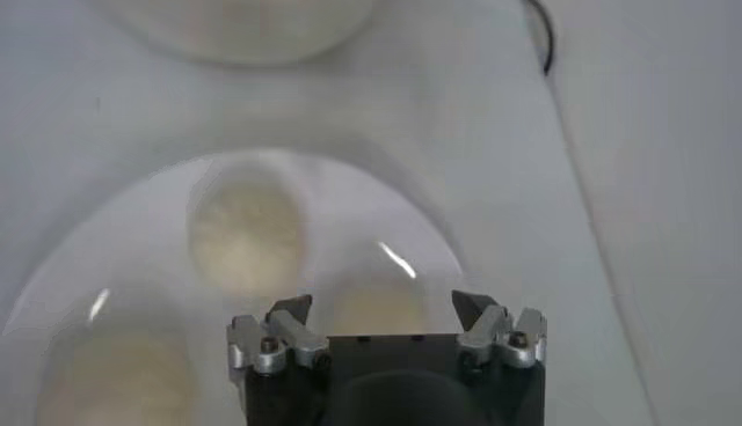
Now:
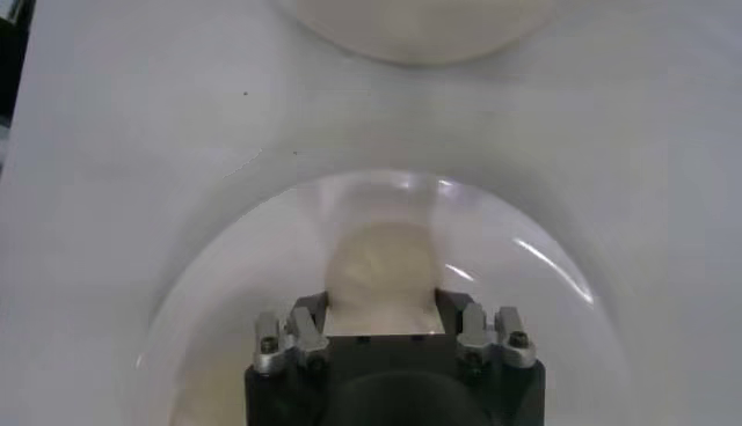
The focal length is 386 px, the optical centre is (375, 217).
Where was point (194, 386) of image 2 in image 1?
[63, 382]
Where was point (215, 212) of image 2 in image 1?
[74, 208]
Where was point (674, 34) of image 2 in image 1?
[478, 21]
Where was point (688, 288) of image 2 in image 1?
[523, 214]
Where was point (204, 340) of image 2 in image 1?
[72, 333]
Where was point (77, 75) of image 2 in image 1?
out of view
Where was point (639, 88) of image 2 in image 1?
[459, 63]
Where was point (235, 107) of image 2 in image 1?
[87, 106]
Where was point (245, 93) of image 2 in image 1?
[96, 92]
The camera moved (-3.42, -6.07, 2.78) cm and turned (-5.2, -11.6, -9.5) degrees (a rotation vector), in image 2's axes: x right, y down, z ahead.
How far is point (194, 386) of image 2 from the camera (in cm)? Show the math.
Match in image 1: (63, 382)
Lens distortion: small
With the camera's turn undone = (63, 382) rotated by (5.2, 11.6, 9.5) degrees = (165, 285)
Parallax in y = 285 − 386 = -101 px
Pixels from centre = 285 − 217 = 68 px
Depth = (focal length × move down − pixels from centre × move ahead) ÷ parallax = (386 × (-6.07) − 68 × 2.78) ÷ (-101) = (-2343.02 − 189.04) ÷ (-101) = -2532.06 ÷ (-101) = 25.1 cm
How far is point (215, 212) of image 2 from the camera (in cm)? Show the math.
Match in image 1: (74, 208)
Lens distortion: small
With the camera's turn undone = (74, 208) rotated by (5.2, 11.6, 9.5) degrees = (189, 138)
Parallax in y = 138 − 212 = -74 px
Pixels from centre = 138 − 217 = -79 px
Depth = (focal length × move down − pixels from centre × move ahead) ÷ parallax = (386 × (-6.07) − (-79) × 2.78) ÷ (-74) = (-2343.02 − (-219.62)) ÷ (-74) = -2123.4 ÷ (-74) = 28.7 cm
